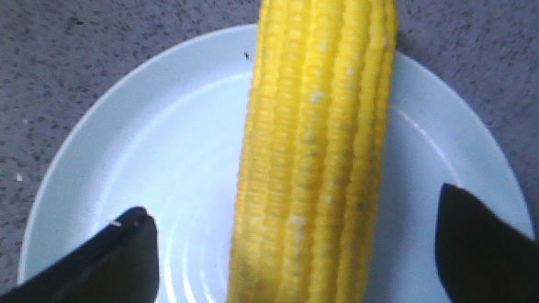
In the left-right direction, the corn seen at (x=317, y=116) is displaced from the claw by 0.5 cm to the right.
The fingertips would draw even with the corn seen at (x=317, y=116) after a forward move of 2.7 cm.
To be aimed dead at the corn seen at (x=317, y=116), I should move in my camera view up.
